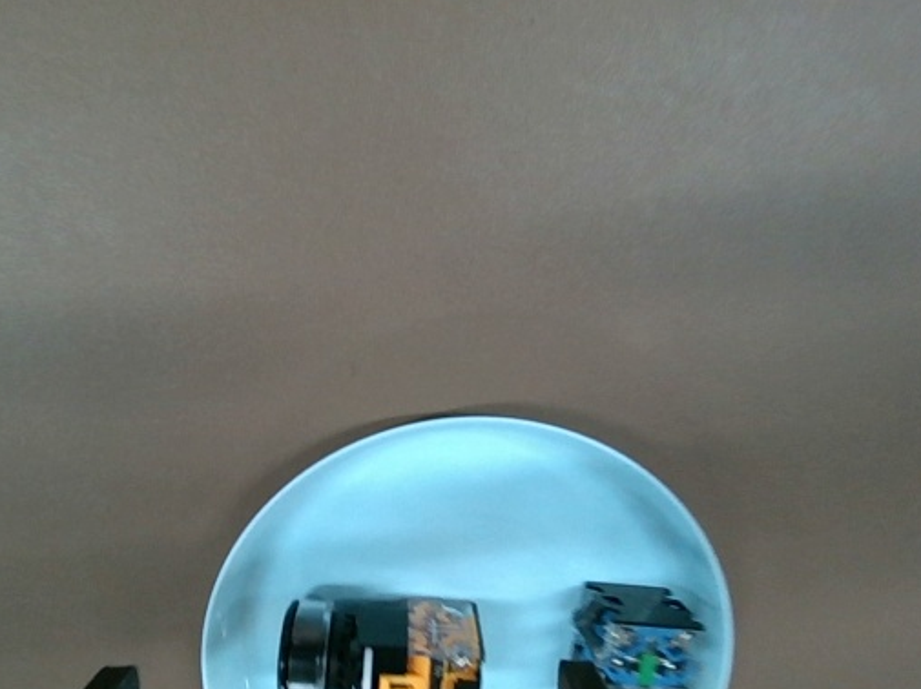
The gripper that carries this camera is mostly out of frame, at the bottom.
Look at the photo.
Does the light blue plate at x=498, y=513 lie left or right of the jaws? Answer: Right
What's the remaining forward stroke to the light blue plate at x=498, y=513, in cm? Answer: 8.4 cm
